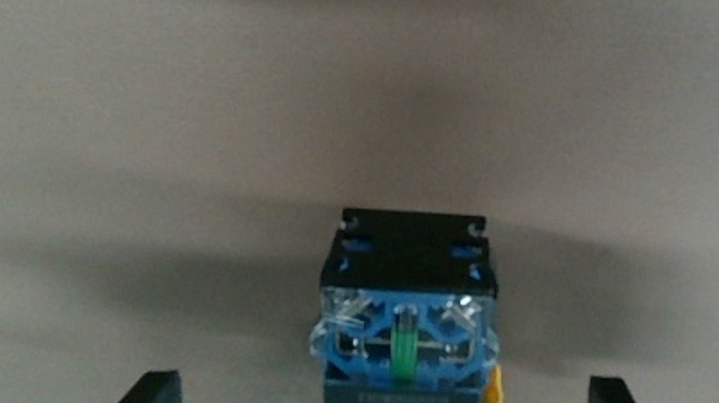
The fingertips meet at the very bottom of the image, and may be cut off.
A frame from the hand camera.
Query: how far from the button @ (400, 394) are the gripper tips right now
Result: about 1.0 inches
